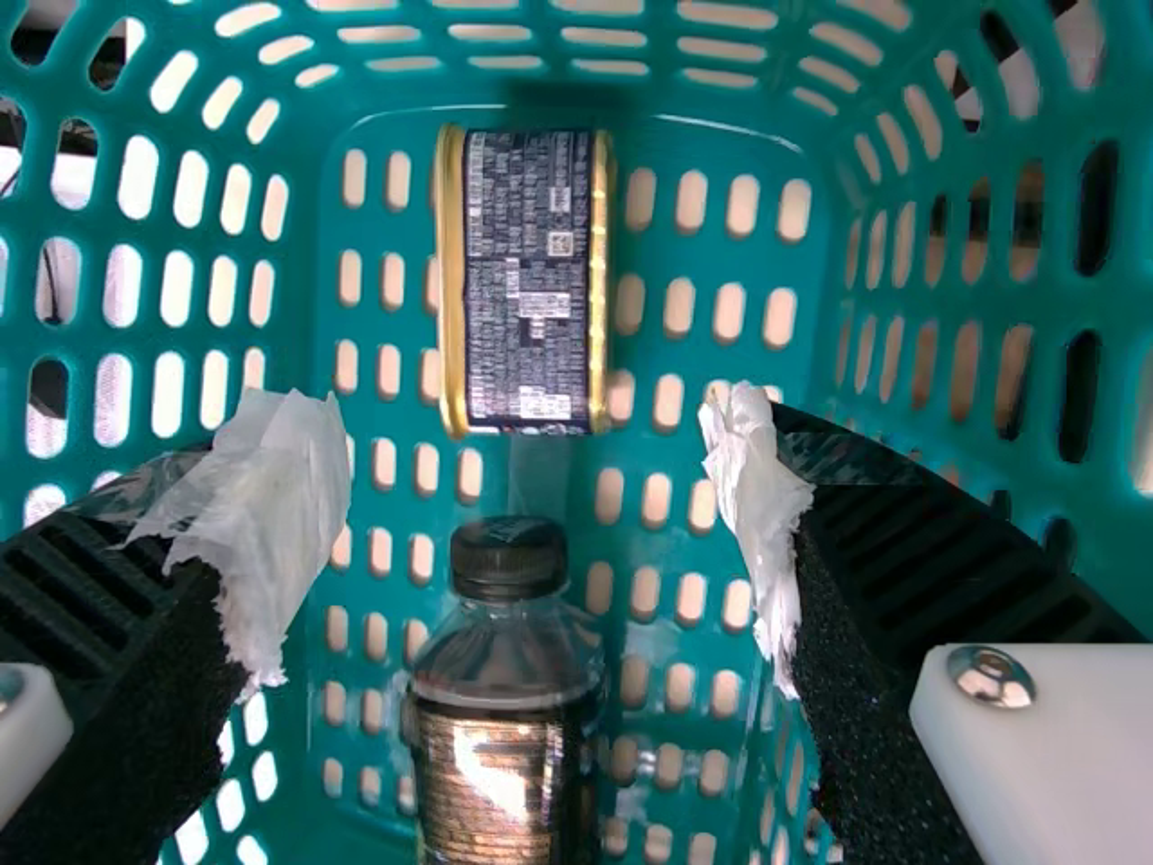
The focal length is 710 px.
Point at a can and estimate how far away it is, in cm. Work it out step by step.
Position in the image: (523, 197)
Edge pixels: (525, 132), (525, 431)
Apparent span = 431 − 132 = 299 px
Physical span ≈ 8.8 cm
Distance from the camera = focal length × physical span / apparent span = 710 × 8.8 / 299 = 20.9 cm
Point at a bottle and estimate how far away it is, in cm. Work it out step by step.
Position in the image: (507, 689)
Edge pixels: (409, 691), (602, 691)
Apparent span = 602 − 409 = 193 px
Physical span ≈ 6.2 cm
Distance from the camera = focal length × physical span / apparent span = 710 × 6.2 / 193 = 22.8 cm
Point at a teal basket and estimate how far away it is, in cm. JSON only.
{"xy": [887, 199], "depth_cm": 20.0}
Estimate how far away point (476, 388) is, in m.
0.21
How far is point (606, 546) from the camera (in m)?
0.27
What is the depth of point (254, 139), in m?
0.23
